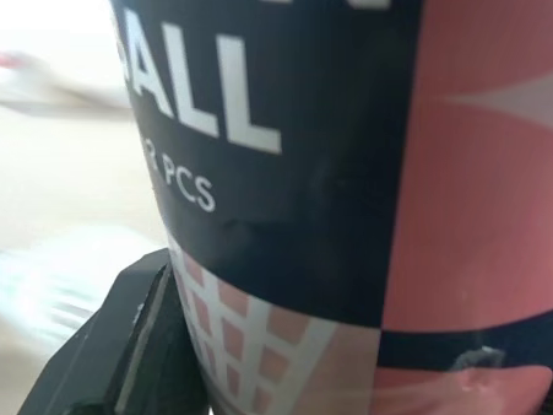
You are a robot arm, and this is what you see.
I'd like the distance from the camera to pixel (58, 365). Relative to the camera, pixel (58, 365) sits at a depth of 60mm.
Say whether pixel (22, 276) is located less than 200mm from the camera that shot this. no
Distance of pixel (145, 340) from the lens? Seen from the camera, pixel (145, 340) lies at a depth of 62mm.
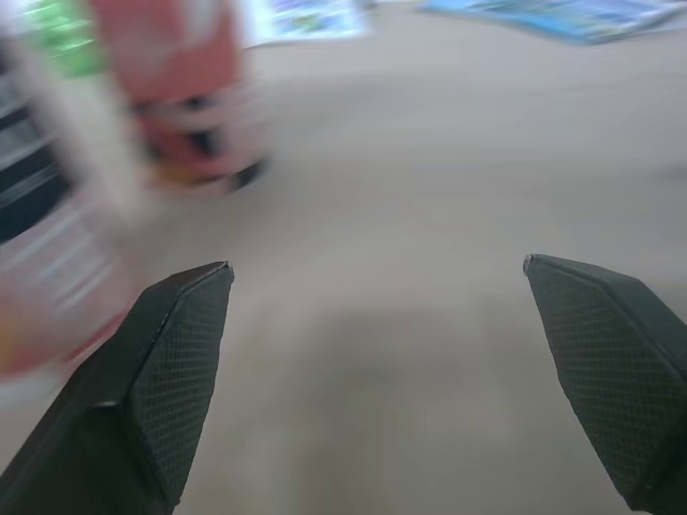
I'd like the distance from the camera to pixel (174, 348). Relative to the camera, pixel (174, 348) sits at a depth of 68mm.
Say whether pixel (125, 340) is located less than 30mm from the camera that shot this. no
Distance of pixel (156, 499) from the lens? Seen from the camera, pixel (156, 499) lies at a depth of 64mm.
